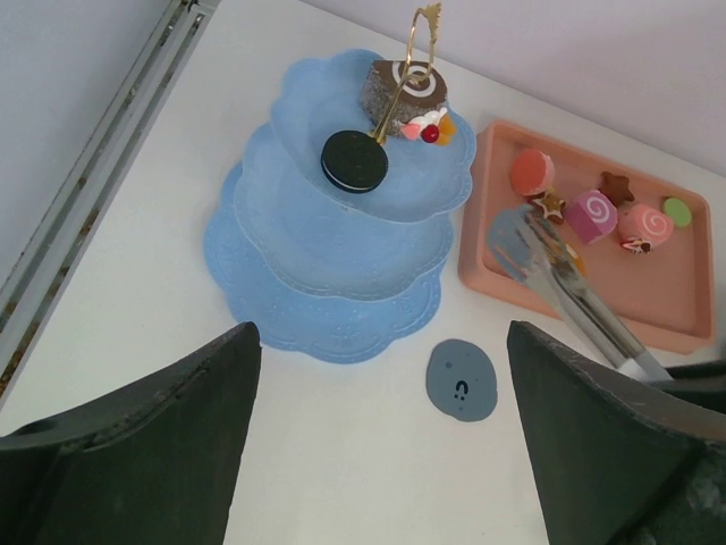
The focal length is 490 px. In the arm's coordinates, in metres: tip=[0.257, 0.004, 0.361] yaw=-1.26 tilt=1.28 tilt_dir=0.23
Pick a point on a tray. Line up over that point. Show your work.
Tray: at (342, 254)
Spot straight below the gripper: (287, 429)
Error right in the image ≈ 0.028 m
Error up in the image ≈ 0.138 m
Image right, in the arm's axes = (cos(yaw), sin(yaw)) = (cos(-1.26), sin(-1.26)) = (0.306, -0.952)
Image up, in the arm's axes = (-sin(yaw), cos(yaw)) = (0.952, 0.306)
Move = error right · image right + error up · image up = 0.028 · (0.306, -0.952) + 0.138 · (0.952, 0.306) = (0.140, 0.016) m
Goal = tip + move = (0.257, 0.004) + (0.140, 0.016) = (0.397, 0.020) m
Distance to move = √(0.140² + 0.016²) = 0.141 m
Lined up before moving (within 0.02 m)? 0.141 ≥ 0.02, so no
